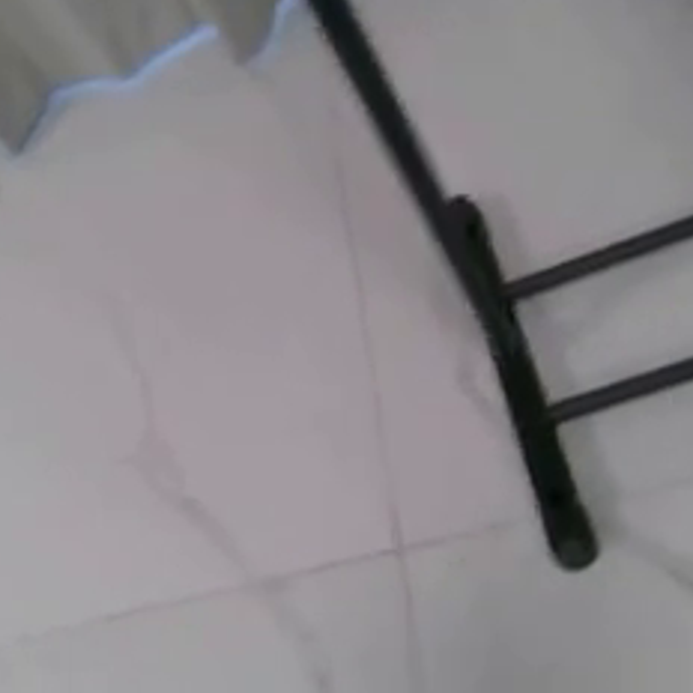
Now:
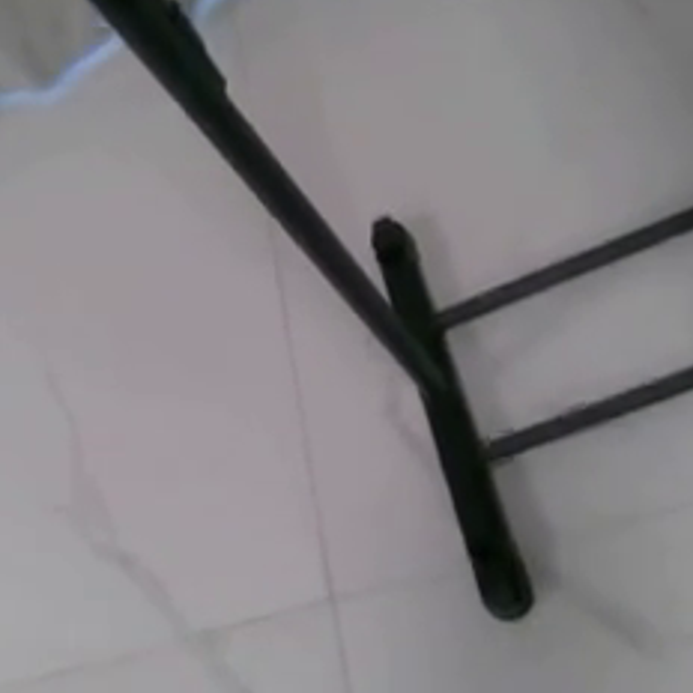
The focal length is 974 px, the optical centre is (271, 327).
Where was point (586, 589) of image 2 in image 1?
[651, 542]
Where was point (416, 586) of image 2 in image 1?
[482, 538]
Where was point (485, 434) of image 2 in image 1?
[551, 397]
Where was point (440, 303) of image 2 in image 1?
[510, 275]
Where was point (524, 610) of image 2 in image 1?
[589, 561]
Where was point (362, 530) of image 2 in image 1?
[430, 485]
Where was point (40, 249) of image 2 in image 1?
[117, 224]
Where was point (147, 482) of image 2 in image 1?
[217, 439]
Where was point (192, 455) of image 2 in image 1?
[262, 414]
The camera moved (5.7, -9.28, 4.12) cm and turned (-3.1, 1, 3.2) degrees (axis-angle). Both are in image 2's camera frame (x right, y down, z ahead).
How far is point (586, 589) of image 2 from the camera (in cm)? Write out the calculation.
Same point in image 1: (651, 542)
Lens distortion: small
Without the rotation = (651, 542) rotated by (3.1, -1, -3.2) degrees = (638, 465)
Shift in y = 465 − 589 = -124 px
Pixels from centre = 465 − 327 = 138 px
Depth = (focal length × move down − pixels from centre × move ahead) / shift = (974 × (-9.28) − 138 × 4.12) / (-124) = (-9038.72 − 568.56) / (-124) = -9607.28 / (-124) = 77.5 cm
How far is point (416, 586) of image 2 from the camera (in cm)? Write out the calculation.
Same point in image 1: (482, 538)
Lens distortion: small
Without the rotation = (482, 538) rotated by (3.1, -1, -3.2) degrees = (472, 471)
Shift in y = 471 − 586 = -115 px
Pixels from centre = 471 − 327 = 144 px
Depth = (focal length × move down − pixels from centre × move ahead) / shift = (974 × (-9.28) − 144 × 4.12) / (-115) = (-9038.72 − 593.28) / (-115) = -9632 / (-115) = 83.8 cm
